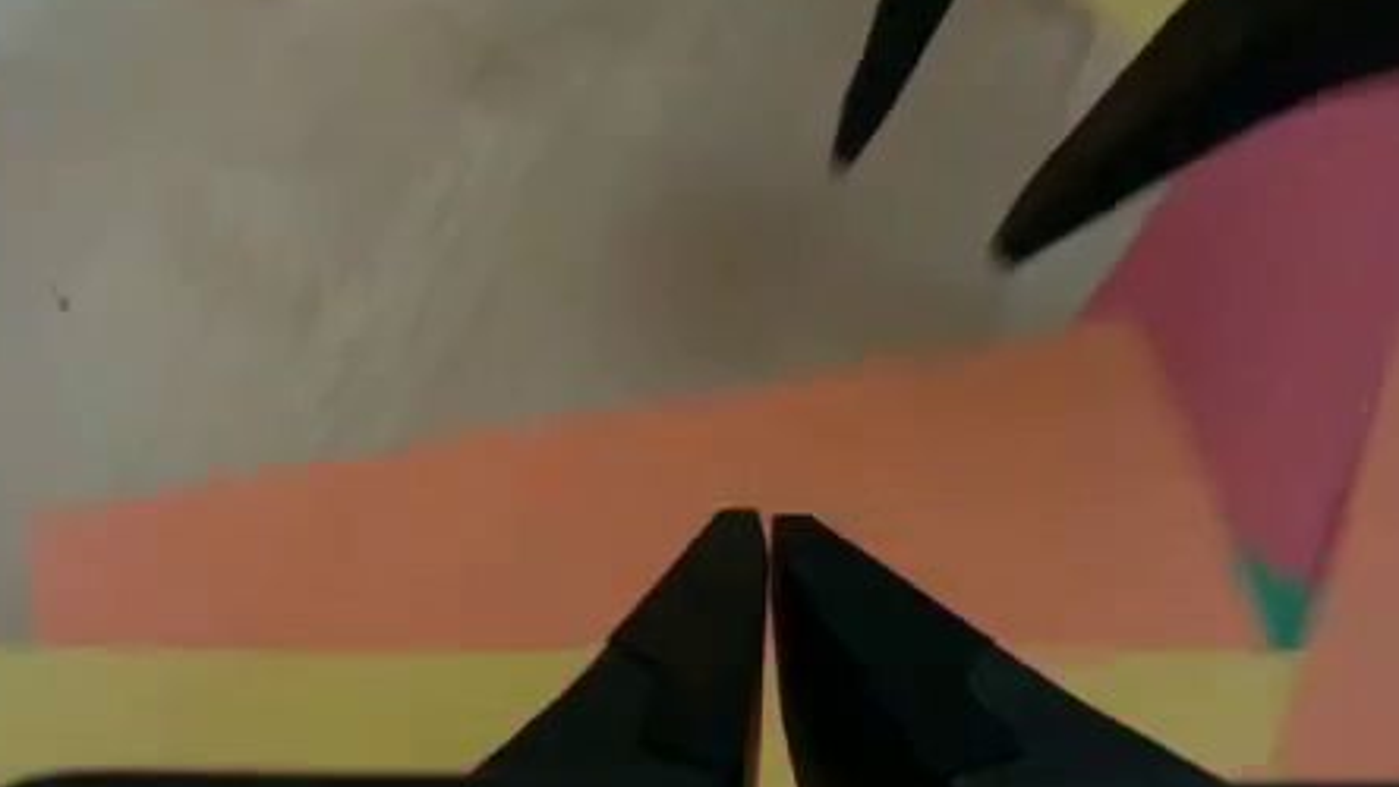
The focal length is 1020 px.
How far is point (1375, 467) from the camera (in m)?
0.23
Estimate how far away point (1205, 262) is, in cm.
24.5
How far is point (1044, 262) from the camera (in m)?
0.24
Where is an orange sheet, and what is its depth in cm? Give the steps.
Location: (1000, 467)
Endpoints: (203, 487), (1205, 487)
Span in the image = 1205 − 203 = 1002 px
Actual span ≈ 20.9 cm
Distance from the camera = focal length × actual span / span in the image = 1020 × 20.9 / 1002 = 21.3 cm
